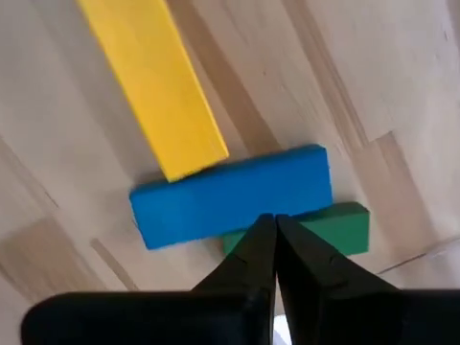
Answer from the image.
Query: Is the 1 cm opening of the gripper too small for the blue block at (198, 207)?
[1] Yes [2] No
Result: 1
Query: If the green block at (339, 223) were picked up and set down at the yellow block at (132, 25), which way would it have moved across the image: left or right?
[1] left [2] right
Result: 1
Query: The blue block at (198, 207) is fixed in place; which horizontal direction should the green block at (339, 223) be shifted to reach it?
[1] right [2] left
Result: 2
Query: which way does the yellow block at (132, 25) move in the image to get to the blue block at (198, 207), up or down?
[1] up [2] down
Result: 2
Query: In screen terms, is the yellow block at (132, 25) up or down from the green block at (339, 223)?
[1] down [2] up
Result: 2
